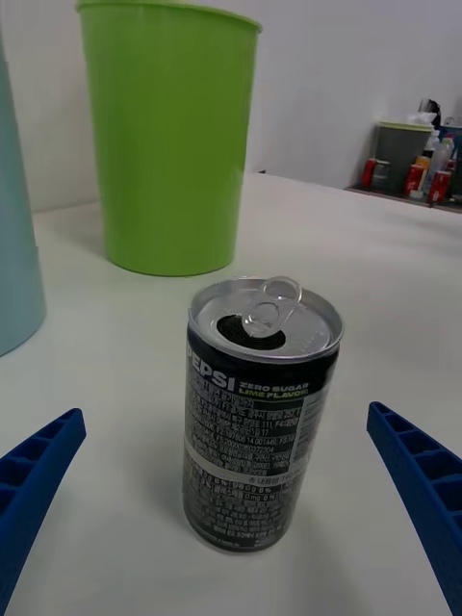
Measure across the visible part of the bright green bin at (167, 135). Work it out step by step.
Physical size ≈ 14.3 cm
Edge pixels: (94, 138), (246, 138)
Apparent size = 246 − 94 = 152 px
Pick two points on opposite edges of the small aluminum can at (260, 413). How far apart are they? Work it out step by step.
Physical size ≈ 4.8 cm
Edge pixels: (185, 411), (321, 416)
Apparent size = √((321 − 185)² + (416 − 411)²) = 136 px
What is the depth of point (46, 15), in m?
0.457
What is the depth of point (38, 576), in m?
0.144
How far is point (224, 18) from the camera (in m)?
0.289
